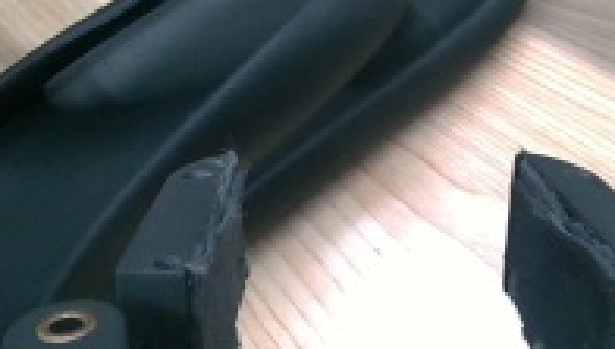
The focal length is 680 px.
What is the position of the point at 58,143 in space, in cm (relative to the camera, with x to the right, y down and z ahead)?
(-7.6, -1.0, 20.8)

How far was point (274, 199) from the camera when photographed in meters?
0.195

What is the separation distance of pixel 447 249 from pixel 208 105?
0.259ft

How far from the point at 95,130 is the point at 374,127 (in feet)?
0.274

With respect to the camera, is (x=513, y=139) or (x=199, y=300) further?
(x=513, y=139)

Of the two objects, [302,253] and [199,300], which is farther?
[302,253]

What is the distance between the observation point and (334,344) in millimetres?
185

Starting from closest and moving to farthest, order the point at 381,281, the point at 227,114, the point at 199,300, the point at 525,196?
1. the point at 199,300
2. the point at 525,196
3. the point at 227,114
4. the point at 381,281

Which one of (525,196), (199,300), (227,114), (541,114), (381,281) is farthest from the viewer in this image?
(541,114)

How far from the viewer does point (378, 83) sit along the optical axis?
0.206m

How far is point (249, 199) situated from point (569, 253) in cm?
11.8

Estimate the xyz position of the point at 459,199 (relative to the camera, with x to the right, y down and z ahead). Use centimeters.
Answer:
(4.6, 0.7, 20.3)

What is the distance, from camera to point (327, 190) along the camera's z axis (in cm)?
21.6

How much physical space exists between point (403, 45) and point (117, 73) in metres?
0.089

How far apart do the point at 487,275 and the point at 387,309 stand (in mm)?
29

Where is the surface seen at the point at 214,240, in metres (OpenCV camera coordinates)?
(-0.011, 0.008, 0.081)

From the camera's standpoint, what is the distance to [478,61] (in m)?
0.235

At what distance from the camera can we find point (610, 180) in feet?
0.642

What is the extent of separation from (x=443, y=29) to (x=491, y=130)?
3.6cm

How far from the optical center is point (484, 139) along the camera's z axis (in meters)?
0.214

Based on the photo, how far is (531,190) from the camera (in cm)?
9.4

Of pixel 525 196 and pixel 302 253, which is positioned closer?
pixel 525 196

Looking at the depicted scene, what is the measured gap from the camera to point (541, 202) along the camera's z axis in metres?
0.091
